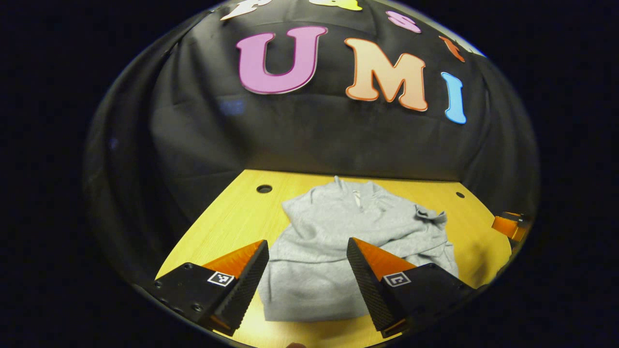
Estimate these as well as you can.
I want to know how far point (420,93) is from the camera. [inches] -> Roughly 15.1 inches
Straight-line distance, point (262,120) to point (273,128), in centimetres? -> Roughly 5.2 centimetres
